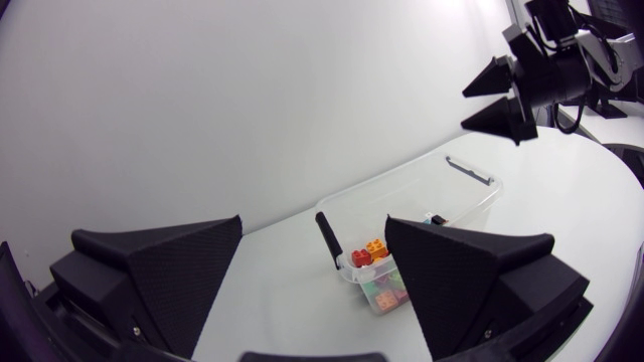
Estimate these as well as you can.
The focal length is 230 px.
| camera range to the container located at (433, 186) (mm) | 435 |
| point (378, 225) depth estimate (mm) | 439 |
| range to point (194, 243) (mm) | 70 |
